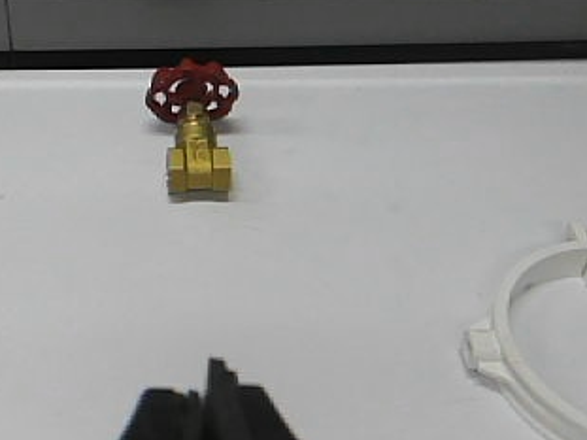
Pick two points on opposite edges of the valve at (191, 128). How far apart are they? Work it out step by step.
Real size: about 7.2 cm
Edges: (191, 61), (191, 189)
Size in the image = 189 - 61 = 128 px
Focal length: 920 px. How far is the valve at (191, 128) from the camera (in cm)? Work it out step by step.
Depth = focal length * real size / size in the image = 920 * 7.2 / 128 = 51.8 cm
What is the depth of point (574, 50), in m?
0.606
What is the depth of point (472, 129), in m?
0.544
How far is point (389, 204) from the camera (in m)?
0.499
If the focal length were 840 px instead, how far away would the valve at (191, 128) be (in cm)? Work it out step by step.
Depth = focal length * real size / size in the image = 840 * 7.2 / 128 = 47.2 cm
